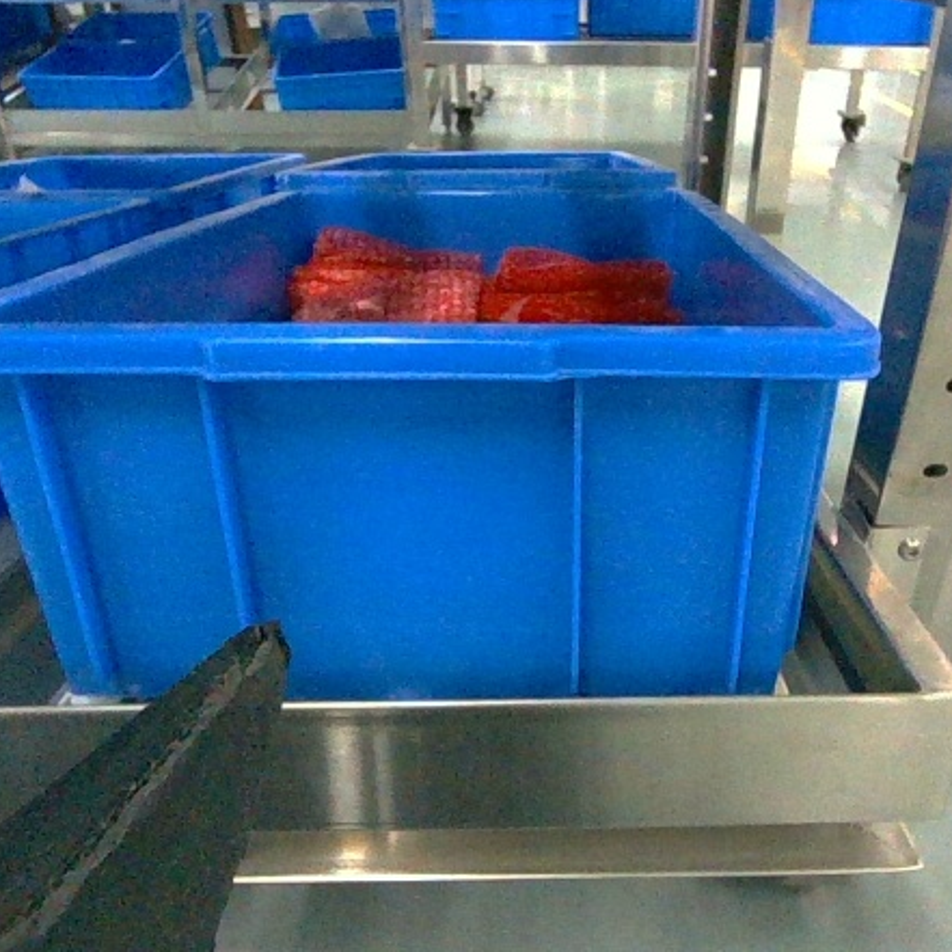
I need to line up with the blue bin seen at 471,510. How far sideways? Seen from the wrist camera, the blue bin seen at 471,510 is offset from the fingertips by 4.2 cm to the left.
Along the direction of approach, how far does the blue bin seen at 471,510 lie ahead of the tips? To be level with the blue bin seen at 471,510, the gripper must still advance 19.9 cm.
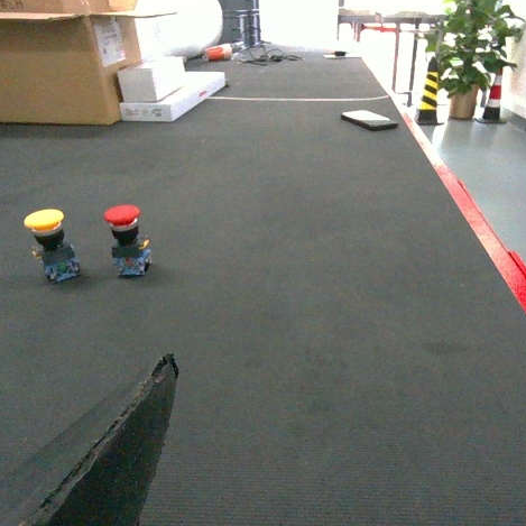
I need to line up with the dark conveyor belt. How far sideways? Seen from the wrist camera, the dark conveyor belt is offset from the fingertips by 2.9 cm to the right.
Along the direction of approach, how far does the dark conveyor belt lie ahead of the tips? To be level with the dark conveyor belt, the gripper must still advance 24.6 cm.
